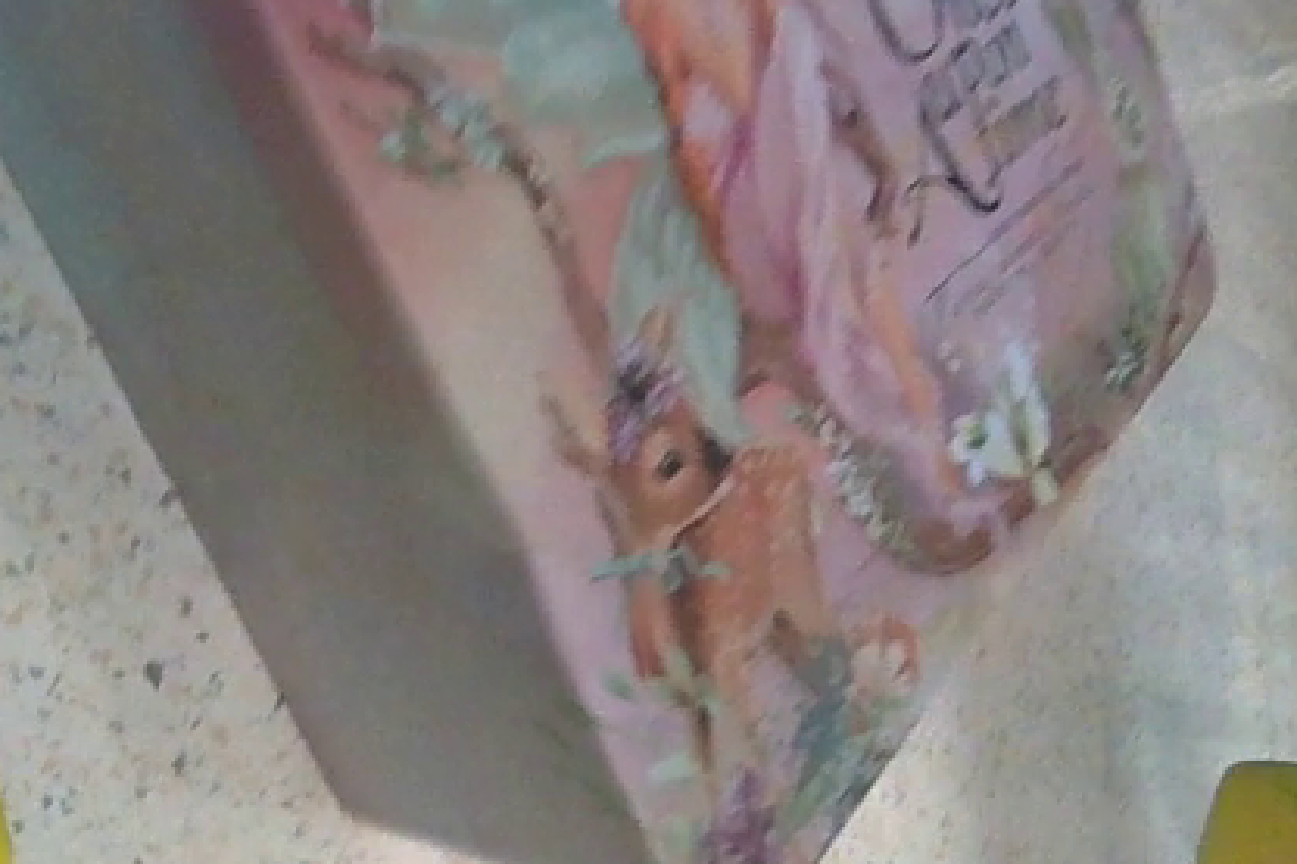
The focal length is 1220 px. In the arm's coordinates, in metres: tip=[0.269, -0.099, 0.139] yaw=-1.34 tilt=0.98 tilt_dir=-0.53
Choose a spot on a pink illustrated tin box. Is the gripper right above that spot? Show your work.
Pink illustrated tin box: at (559, 70)
Where the gripper would land: (2, 701)
Gap right in the picture ~ 0.033 m
Gap up in the picture ~ 0.084 m
Picture right, in the arm's axes = (cos(yaw), sin(yaw)) = (cos(-1.34), sin(-1.34)) = (0.229, -0.973)
Picture up, in the arm's axes = (-sin(yaw), cos(yaw)) = (0.973, 0.229)
Move = gap right * picture right + gap up * picture up = 0.033 * (0.229, -0.973) + 0.084 * (0.973, 0.229) = (0.089, -0.013) m
New position = tip + move = (0.269, -0.099) + (0.089, -0.013) = (0.358, -0.112) m
Distance to move = sqrt(0.089**2 + (-0.013)**2) = 0.090 m
Lined up (within 0.02 m)? 0.090 >= 0.02, so no
